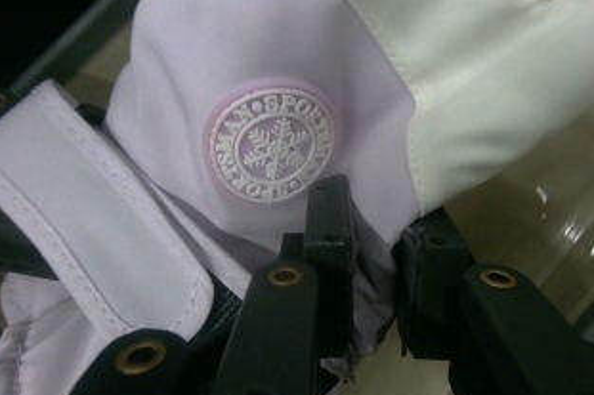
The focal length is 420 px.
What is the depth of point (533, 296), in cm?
6.7
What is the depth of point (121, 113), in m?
0.090
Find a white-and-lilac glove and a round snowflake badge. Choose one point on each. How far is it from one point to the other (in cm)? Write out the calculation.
White-and-lilac glove: at (384, 75), depth ≈ 8.8 cm
Round snowflake badge: at (272, 138), depth ≈ 8.8 cm
Gap across the image ≈ 2.7 cm
Depth gap = 8.8 - 8.8 = 0.0 cm
Total distance = √(gap across the image² + depth gap²) = √(2.7² + 0.0²) = 2.7 cm
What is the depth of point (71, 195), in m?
0.084
